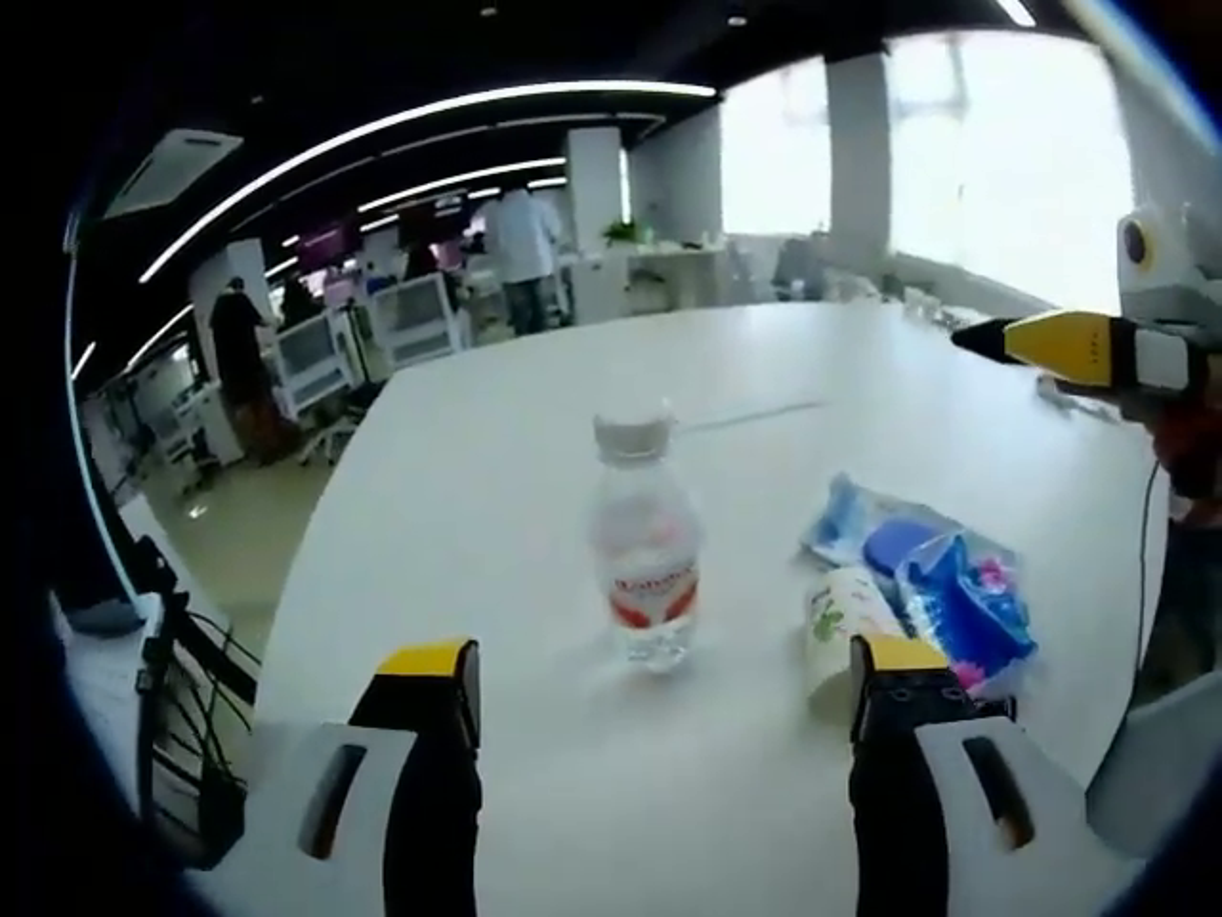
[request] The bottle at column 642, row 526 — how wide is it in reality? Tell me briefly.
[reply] 4.8 cm
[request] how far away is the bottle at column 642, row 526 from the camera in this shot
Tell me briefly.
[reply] 17.0 cm.
